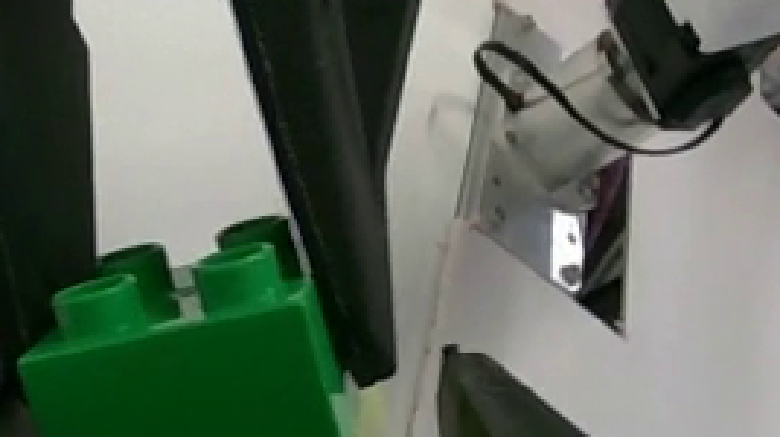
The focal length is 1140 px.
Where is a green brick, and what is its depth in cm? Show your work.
Pixel: (176, 397)
Endpoints: (34, 406), (327, 341)
Size in pixels = sqrt((327 - 34)^2 + (406 - 341)^2) = 300 px
True size: about 3.2 cm
Distance = focal length * true size / size in pixels = 1140 * 3.2 / 300 = 12.2 cm
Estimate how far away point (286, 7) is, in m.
0.12
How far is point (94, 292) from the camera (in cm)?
12.0
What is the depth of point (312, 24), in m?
0.12
